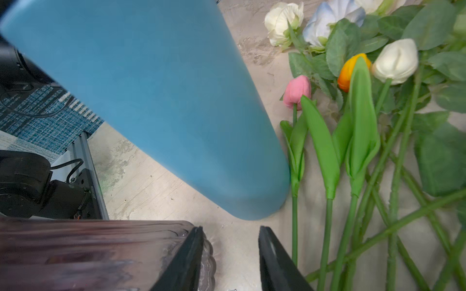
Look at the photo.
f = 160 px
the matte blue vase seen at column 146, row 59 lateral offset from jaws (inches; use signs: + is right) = -1.2
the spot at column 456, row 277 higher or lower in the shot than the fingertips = lower
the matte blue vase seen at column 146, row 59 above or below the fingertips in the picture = above
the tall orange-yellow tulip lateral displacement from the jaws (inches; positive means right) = 5.5
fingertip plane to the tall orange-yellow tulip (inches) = 6.2
